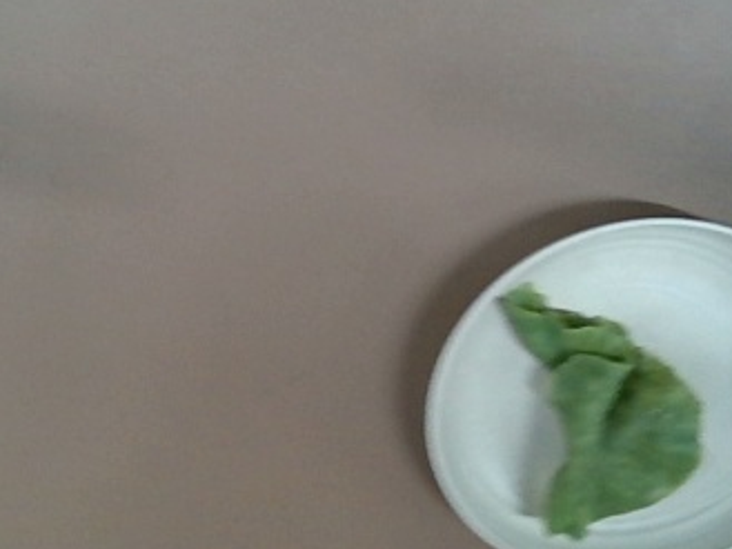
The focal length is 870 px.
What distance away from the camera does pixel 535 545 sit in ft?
1.52

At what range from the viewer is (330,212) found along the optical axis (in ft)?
1.34

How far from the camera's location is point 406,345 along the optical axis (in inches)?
17.16

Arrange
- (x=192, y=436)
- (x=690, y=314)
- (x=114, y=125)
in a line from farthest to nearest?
(x=192, y=436), (x=690, y=314), (x=114, y=125)

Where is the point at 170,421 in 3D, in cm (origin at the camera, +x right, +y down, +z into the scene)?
(-10.4, 7.8, 45.0)

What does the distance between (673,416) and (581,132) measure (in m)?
0.15

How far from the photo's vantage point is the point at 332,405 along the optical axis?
448 millimetres

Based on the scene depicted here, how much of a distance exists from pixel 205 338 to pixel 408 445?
121mm

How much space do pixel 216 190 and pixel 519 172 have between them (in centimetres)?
14.1

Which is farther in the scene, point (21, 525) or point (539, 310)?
point (21, 525)

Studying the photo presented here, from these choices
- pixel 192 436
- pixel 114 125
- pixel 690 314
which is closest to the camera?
pixel 114 125

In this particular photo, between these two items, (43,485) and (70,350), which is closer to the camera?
(70,350)

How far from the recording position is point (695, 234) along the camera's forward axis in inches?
15.74

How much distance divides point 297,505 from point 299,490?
0.01 m

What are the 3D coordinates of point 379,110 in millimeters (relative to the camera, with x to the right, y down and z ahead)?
(6, -74, 392)

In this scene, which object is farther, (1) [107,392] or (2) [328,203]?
(1) [107,392]

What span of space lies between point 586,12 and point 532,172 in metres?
0.07

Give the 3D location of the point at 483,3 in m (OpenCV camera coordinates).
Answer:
(0.050, -0.117, 0.376)

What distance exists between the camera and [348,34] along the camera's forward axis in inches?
14.94

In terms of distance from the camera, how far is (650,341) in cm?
42.9

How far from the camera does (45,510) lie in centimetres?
47.0

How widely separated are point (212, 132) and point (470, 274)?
0.14 m

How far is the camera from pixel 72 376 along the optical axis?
43.9 cm
